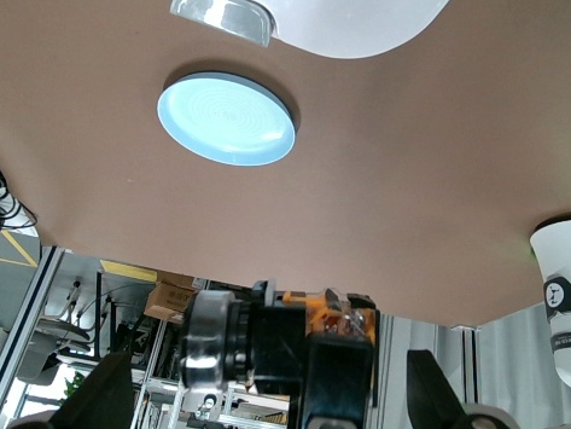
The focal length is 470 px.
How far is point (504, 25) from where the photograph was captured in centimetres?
44.0

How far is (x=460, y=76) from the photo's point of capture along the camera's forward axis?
50.9cm

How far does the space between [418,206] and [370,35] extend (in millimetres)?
526

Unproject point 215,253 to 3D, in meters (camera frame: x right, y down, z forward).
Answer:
(-0.165, 0.091, 1.125)

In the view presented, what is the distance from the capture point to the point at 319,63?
1.728 feet

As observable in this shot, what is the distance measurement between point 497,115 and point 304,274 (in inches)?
27.63

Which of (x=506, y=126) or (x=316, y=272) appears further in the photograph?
(x=316, y=272)

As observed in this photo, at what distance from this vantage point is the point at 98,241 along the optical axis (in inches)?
46.50

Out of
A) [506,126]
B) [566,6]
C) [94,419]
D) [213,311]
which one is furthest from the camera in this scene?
[506,126]

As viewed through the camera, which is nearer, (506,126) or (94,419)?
(94,419)

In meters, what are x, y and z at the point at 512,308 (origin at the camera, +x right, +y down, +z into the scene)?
(0.566, 0.235, 1.154)

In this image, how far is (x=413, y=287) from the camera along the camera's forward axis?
1119mm

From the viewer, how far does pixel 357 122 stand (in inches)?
24.00

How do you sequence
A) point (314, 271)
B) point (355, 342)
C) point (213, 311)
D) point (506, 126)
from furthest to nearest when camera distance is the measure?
point (314, 271)
point (506, 126)
point (213, 311)
point (355, 342)

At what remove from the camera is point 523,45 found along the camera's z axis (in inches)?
17.98

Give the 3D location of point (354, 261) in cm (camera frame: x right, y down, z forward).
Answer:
(15.3, 10.3, 103.6)

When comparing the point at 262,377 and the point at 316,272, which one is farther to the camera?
the point at 316,272

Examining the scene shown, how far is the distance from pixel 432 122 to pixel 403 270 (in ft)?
1.69

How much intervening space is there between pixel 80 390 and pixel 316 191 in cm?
67.5

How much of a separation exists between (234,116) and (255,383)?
16.64 inches

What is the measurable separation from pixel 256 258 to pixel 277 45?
671 mm

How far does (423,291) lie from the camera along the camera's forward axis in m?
1.14

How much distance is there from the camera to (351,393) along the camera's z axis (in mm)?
252
